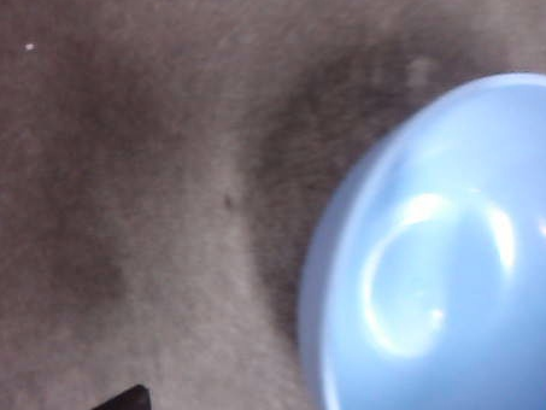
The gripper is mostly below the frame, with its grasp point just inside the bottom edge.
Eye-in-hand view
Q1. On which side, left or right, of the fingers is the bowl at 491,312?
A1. right

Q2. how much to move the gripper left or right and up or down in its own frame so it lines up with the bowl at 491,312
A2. 5.2 cm to the right, then 2.1 cm down

